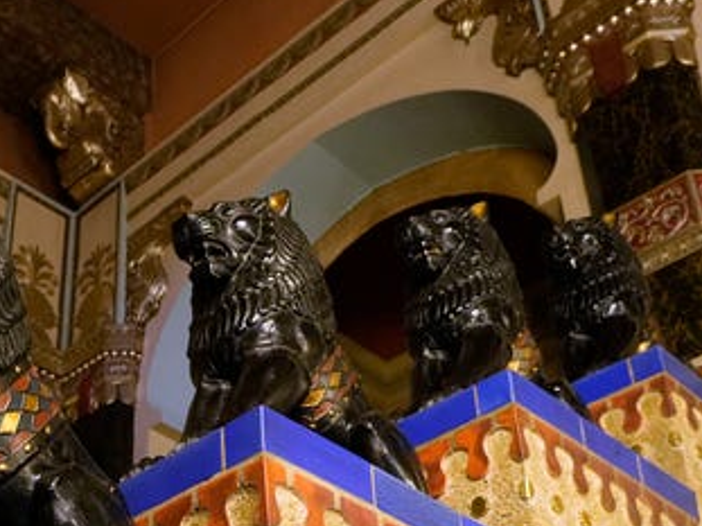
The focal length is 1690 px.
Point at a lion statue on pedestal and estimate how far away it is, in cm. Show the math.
Pixel: (274, 332)
Edge pixels: (197, 211), (420, 491)
Size in pixels = √((420 − 197)² + (491 − 211)²) = 358 px
Actual size ≈ 67.0 cm
Distance from the camera = focal length × actual size ÷ size in pixels = 1690 × 67.0 ÷ 358 = 316.3 cm
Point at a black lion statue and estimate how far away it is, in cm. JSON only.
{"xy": [25, 452], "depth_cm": 250.7}
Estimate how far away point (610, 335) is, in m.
4.030
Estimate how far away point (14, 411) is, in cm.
254.3
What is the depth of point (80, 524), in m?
2.444
